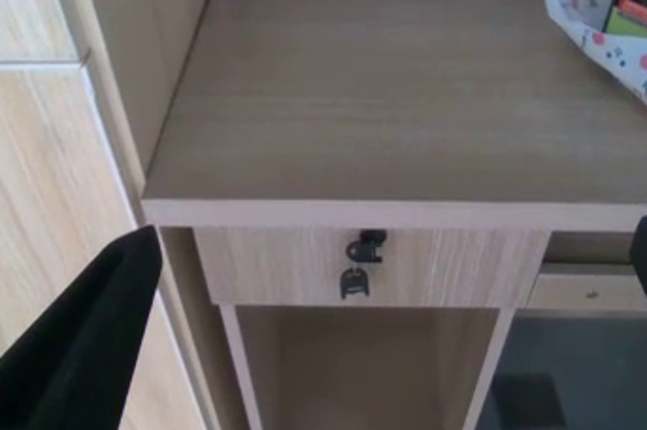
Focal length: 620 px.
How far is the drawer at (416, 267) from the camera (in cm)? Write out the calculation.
Physical size: about 28.9 cm
Opposite edges: (204, 266), (536, 269)
Apparent size = sqrt((536 - 204)^2 + (269 - 266)^2) = 332 px
Depth = focal length * physical size / apparent size = 620 * 28.9 / 332 = 54.0 cm
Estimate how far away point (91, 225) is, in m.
0.484
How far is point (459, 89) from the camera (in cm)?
55.4
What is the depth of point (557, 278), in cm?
54.7
